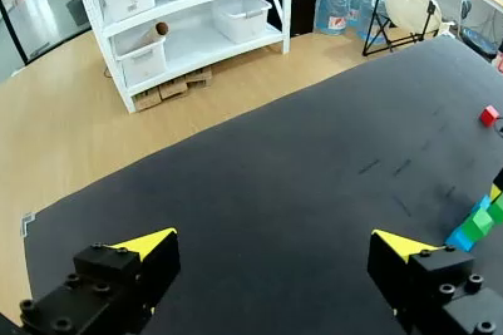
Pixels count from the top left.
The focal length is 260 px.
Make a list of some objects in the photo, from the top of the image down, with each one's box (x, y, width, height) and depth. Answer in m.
white metal shelf: [127, 25, 156, 72], 1.553 m
white plastic bin: [115, 36, 52, 51], 1.301 m
red cube: [479, 105, 20, 22], 0.411 m
green cube: [462, 210, 32, 32], 0.239 m

